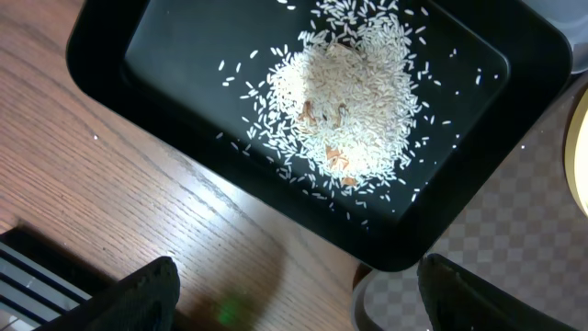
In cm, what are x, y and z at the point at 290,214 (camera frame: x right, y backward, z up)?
(-0.4, -20.8, -3.4)

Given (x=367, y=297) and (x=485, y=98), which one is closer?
(x=485, y=98)

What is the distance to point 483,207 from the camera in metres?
0.241

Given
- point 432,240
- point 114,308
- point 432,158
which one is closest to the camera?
point 114,308

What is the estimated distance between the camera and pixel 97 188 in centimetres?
24.6

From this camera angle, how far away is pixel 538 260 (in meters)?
0.251

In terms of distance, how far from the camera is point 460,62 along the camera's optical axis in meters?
0.214

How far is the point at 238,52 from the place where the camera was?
21.6 cm

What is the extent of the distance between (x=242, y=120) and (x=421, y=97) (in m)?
0.135

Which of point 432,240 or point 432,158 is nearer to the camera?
point 432,240

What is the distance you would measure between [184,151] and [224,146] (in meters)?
0.040

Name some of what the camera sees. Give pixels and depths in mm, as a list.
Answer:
- rice [344,109]: 219 mm
- black tray [184,63]: 219 mm

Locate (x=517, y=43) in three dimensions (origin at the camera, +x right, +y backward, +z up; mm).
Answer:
(148, -197, 82)

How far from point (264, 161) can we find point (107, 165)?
12.8 cm

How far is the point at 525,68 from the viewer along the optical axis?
204mm

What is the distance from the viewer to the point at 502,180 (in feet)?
0.771

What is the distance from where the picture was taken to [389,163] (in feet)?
0.762

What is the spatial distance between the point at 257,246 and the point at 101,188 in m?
0.139
